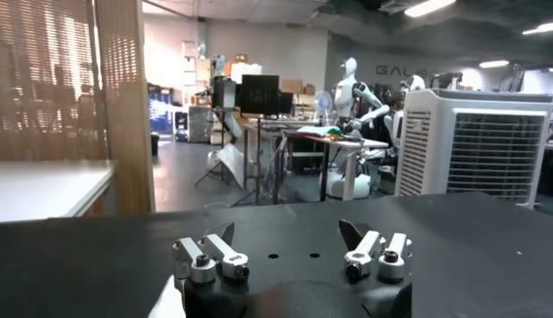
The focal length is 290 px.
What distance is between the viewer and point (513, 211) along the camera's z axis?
0.748m

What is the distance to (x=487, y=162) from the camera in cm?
136.6

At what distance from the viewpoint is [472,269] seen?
474 millimetres

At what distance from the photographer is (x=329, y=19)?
7.006m

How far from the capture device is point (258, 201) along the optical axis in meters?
2.611

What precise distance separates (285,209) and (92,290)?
0.411 meters

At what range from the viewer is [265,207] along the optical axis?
688mm

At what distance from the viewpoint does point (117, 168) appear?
108.9cm

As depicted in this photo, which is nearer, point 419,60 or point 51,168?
point 51,168

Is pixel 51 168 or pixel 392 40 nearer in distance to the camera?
pixel 51 168

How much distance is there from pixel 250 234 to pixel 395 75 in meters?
7.639

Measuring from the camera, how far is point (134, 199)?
1.077 metres

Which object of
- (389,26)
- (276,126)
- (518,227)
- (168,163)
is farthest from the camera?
(389,26)

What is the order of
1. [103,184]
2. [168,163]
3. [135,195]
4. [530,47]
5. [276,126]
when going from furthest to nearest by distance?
[530,47]
[168,163]
[276,126]
[135,195]
[103,184]

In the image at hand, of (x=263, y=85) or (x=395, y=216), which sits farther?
(x=263, y=85)

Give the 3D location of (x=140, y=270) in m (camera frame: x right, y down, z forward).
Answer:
(-0.207, 0.167, 0.427)

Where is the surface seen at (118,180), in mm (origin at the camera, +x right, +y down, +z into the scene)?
(-616, 78, 1100)

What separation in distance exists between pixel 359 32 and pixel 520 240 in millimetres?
7497

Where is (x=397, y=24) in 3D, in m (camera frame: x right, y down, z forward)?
(2.982, -3.333, 6.943)

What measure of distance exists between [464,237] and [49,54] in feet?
4.859

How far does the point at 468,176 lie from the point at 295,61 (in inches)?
258.19

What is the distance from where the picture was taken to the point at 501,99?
4.457 ft

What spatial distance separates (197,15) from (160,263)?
7.373 metres
